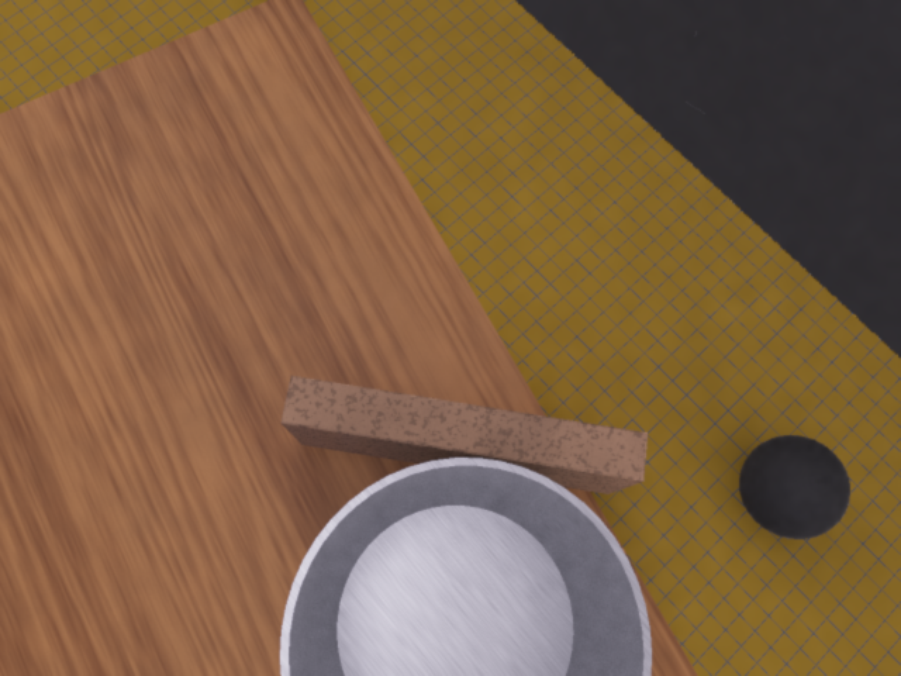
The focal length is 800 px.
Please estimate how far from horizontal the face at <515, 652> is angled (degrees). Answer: approx. 0 deg
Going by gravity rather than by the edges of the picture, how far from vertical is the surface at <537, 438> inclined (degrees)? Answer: approx. 90 deg
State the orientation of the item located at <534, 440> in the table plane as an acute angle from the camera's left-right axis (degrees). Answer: approx. 9 deg
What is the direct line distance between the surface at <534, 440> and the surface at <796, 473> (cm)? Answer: approx. 12 cm
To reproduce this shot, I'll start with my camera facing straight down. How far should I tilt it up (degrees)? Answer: approx. 16 deg
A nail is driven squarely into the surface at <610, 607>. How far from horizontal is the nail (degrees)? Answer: approx. 4 deg
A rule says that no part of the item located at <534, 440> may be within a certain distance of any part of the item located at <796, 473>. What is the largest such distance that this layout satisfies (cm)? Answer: approx. 6 cm
